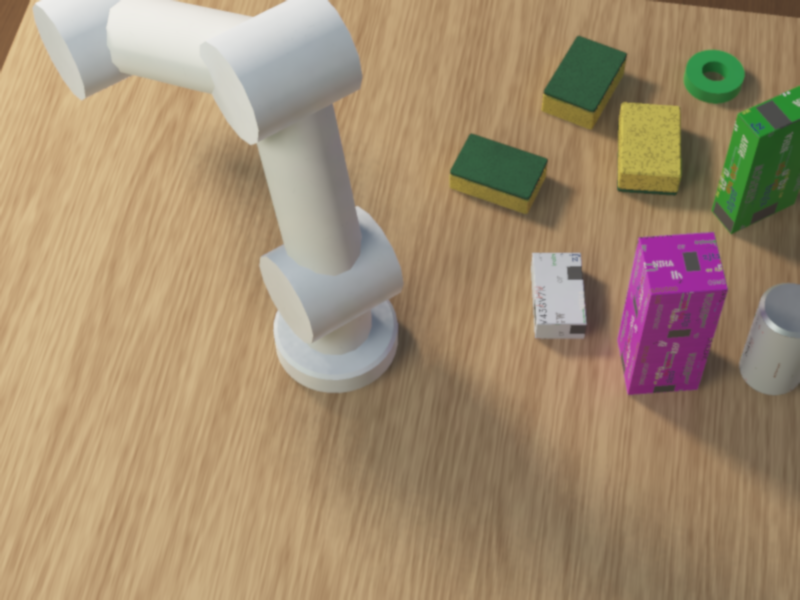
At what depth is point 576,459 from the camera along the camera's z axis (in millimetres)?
1569

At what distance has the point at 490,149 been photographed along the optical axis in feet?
5.756

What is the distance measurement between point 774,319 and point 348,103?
23.51 inches

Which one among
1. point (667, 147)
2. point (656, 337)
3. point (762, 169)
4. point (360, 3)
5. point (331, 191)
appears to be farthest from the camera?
point (360, 3)

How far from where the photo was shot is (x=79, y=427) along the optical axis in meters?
1.595

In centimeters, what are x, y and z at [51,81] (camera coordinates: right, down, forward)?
(-42.5, -26.6, 186.0)

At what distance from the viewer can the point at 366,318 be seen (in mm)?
1579

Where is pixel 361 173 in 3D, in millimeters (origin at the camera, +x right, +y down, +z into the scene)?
(-45, -147, 1778)

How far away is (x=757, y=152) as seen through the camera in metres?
1.604

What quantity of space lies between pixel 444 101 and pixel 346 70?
0.510 m

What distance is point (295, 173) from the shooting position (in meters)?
1.398

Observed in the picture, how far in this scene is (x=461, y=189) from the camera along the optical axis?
175.5 centimetres

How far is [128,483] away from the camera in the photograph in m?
1.559

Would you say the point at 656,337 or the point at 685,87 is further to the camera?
the point at 685,87

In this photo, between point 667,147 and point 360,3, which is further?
point 360,3

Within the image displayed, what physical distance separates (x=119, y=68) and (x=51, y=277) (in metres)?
0.345

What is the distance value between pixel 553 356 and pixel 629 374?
90 mm
